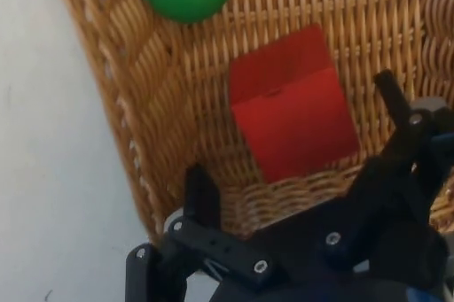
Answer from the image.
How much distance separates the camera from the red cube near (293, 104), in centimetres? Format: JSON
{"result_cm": 24.2}
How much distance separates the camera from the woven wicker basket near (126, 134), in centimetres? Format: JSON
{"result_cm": 25.9}
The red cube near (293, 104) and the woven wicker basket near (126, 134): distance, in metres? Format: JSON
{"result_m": 0.081}
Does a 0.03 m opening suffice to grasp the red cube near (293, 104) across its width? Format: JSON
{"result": false}
